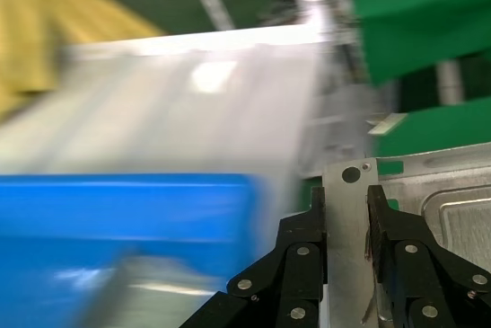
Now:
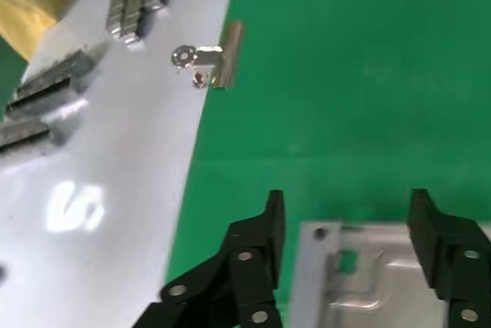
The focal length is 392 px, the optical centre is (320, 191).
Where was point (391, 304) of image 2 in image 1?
out of view
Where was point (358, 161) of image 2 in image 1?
out of view
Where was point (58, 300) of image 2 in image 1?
out of view
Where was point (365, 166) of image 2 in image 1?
out of view
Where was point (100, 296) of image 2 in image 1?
out of view
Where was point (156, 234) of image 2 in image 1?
out of view
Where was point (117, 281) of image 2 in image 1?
out of view
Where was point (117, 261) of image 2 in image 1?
out of view
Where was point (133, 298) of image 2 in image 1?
out of view
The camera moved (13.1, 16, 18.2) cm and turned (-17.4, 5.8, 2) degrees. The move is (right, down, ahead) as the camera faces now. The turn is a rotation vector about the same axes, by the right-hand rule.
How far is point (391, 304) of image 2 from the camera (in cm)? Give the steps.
Same point in image 1: out of view, so can't triangulate
Depth ~ 22.9 cm
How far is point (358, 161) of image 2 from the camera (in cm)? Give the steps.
Same point in image 1: out of view, so can't triangulate
Depth ~ 27.3 cm
